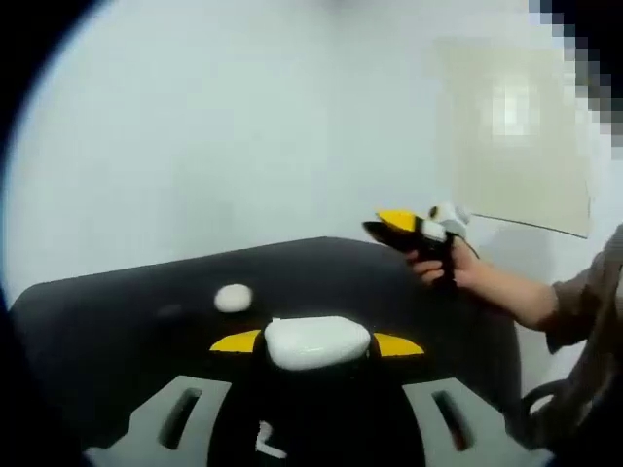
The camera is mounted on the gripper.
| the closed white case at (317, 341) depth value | 0.100 m |
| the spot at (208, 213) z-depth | 0.504 m |
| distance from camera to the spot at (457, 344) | 0.172 m |
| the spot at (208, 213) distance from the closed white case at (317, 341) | 0.519 m |
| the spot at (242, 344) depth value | 0.088 m |
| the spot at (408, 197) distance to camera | 0.656 m |
